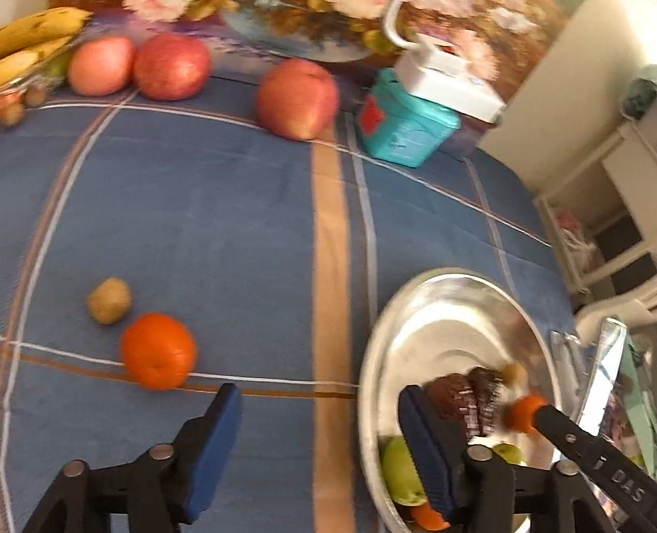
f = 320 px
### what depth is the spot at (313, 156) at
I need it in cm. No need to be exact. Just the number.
27

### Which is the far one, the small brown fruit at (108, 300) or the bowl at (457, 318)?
bowl

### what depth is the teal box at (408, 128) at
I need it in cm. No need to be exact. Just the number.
28

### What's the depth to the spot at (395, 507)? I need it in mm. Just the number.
147

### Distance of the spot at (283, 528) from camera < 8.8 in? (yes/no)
yes

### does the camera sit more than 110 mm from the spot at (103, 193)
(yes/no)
yes

